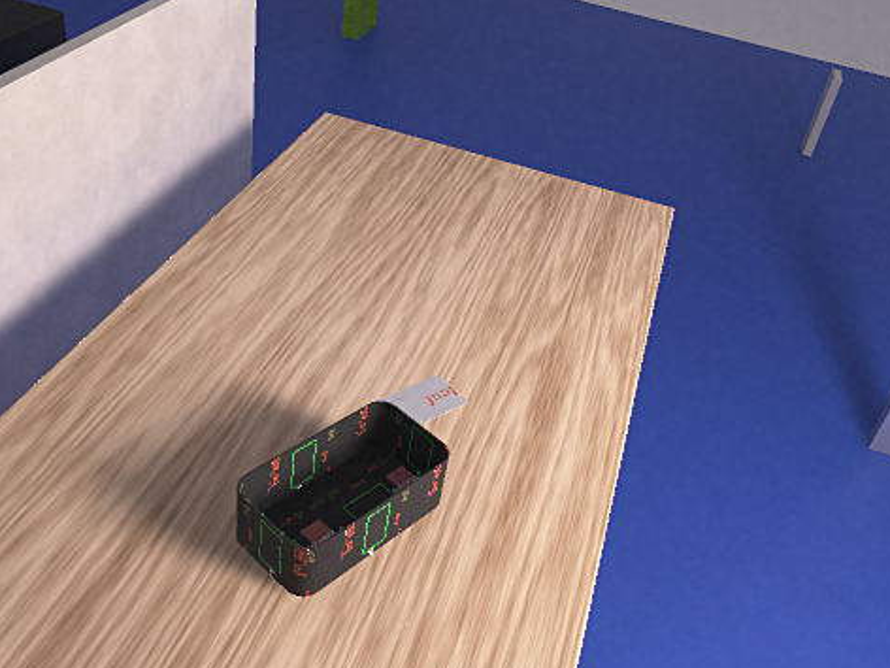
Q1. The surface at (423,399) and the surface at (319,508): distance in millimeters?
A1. around 197 mm

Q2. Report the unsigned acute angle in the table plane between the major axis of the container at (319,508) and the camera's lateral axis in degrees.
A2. around 47°

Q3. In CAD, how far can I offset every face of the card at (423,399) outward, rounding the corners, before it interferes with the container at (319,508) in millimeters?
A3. around 39 mm

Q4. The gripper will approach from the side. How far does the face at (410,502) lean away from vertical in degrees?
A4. around 0°

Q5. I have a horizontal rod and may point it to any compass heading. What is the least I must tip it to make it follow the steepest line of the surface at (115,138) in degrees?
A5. around 90°

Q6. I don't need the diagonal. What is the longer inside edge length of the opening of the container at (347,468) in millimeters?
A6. around 182 mm

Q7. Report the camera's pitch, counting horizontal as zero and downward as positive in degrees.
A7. around 37°

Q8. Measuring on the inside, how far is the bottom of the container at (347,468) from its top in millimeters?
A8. around 62 mm

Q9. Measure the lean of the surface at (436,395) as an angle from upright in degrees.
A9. around 90°

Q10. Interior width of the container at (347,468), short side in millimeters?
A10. around 99 mm

